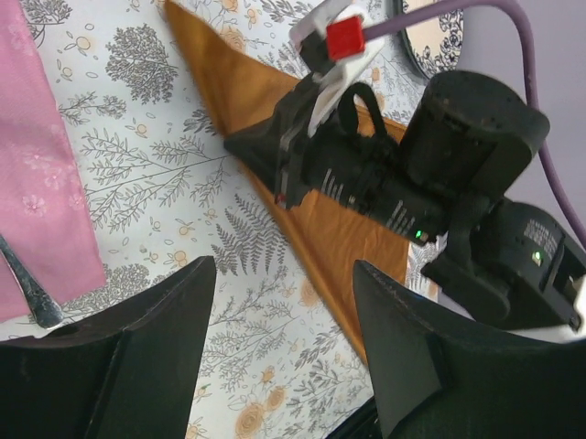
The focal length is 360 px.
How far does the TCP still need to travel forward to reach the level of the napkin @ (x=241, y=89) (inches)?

9.7 inches.

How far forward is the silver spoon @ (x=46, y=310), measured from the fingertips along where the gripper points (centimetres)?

3.4 centimetres.

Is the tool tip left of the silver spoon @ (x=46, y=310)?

No.

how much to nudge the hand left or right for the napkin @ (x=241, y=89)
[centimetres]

Left 4.5 centimetres.

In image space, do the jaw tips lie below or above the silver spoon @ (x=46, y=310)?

Above.

